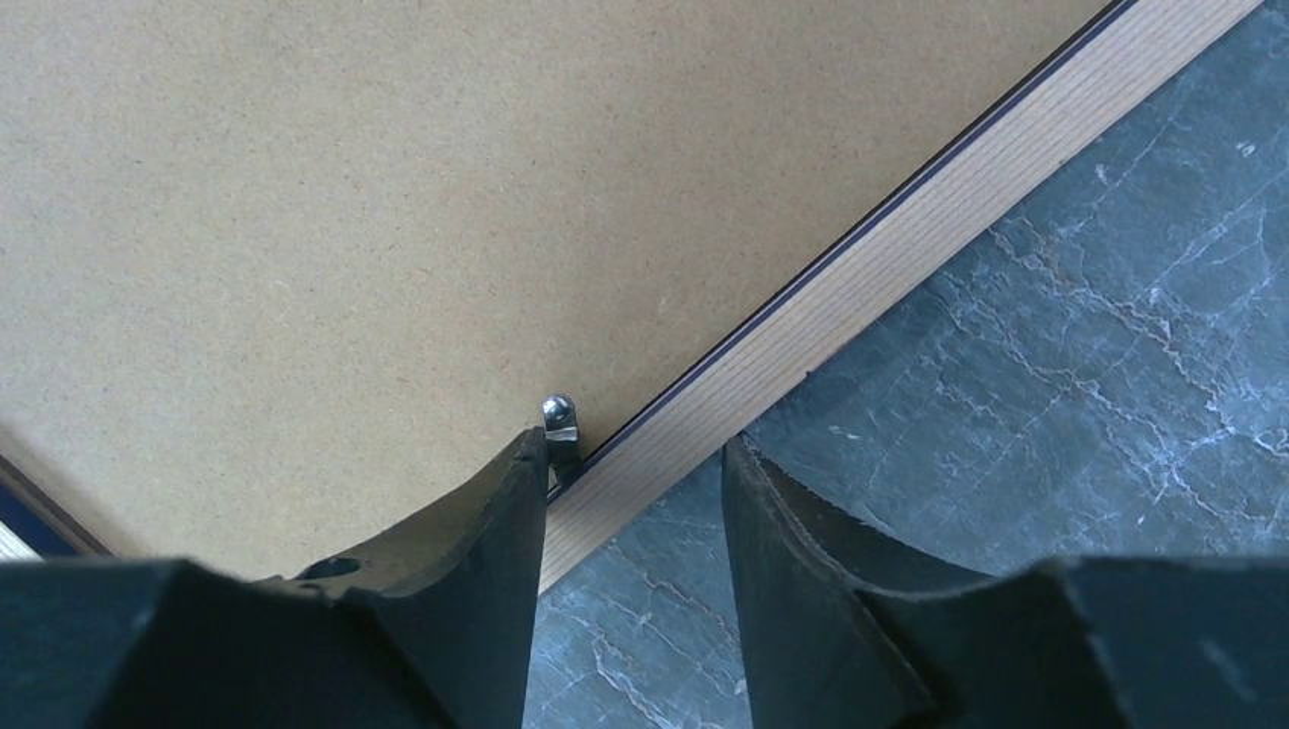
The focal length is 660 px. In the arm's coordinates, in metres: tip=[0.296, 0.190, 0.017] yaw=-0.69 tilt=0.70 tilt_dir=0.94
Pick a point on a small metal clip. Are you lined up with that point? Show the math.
Small metal clip: at (560, 415)
Where the gripper would land if it went straight down: (636, 442)
Gap right in the image ~ -0.017 m
Gap up in the image ~ 0.005 m
Image right, in the arm's axes = (cos(yaw), sin(yaw)) = (cos(-0.69), sin(-0.69)) = (0.771, -0.637)
Image up, in the arm's axes = (-sin(yaw), cos(yaw)) = (0.637, 0.771)
Move = gap right * image right + gap up * image up = -0.017 * (0.771, -0.637) + 0.005 * (0.637, 0.771) = (-0.010, 0.015) m
New position = tip + move = (0.296, 0.190) + (-0.010, 0.015) = (0.286, 0.205) m
Length of the move = sqrt((-0.010)**2 + 0.015**2) = 0.018 m
Lined up (within 0.02 m)? 0.018 < 0.02, so yes
